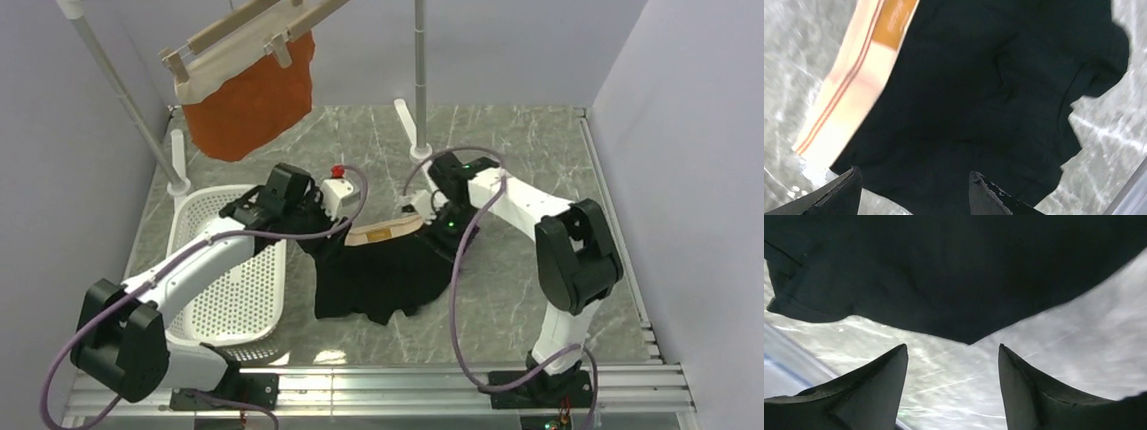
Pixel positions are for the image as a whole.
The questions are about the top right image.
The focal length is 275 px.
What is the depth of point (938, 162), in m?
0.254
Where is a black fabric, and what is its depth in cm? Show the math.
Location: (983, 79)
Endpoints: (906, 35), (1075, 134)
Size in the image = √((1075 − 906)² + (134 − 35)²) = 196 px
Real size ≈ 18.4 cm
Distance = focal length × real size / size in the image = 275 × 18.4 / 196 = 25.8 cm
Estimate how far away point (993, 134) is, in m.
0.248
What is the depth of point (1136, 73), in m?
0.271
